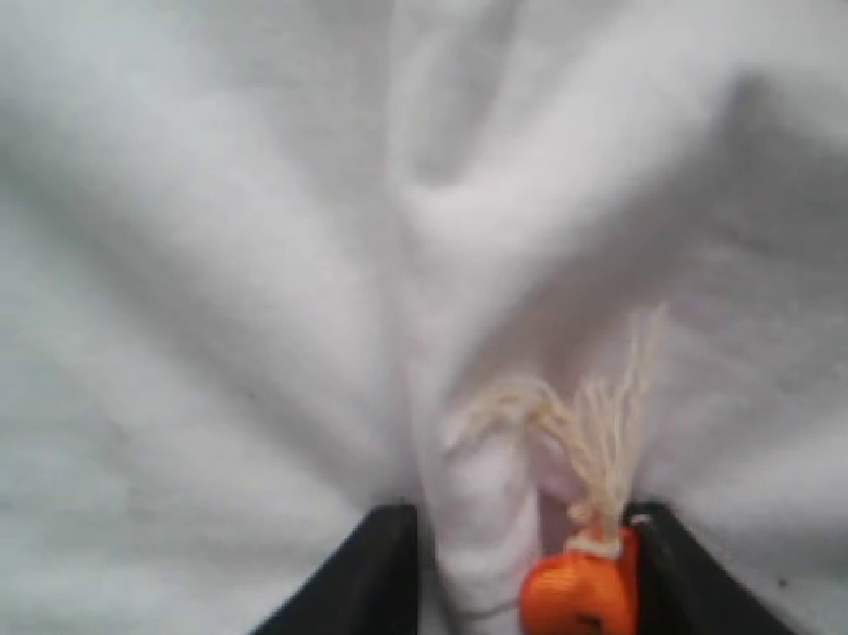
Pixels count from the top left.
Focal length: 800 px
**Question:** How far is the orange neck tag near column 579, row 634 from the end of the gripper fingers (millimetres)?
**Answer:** Distance is 20 millimetres.

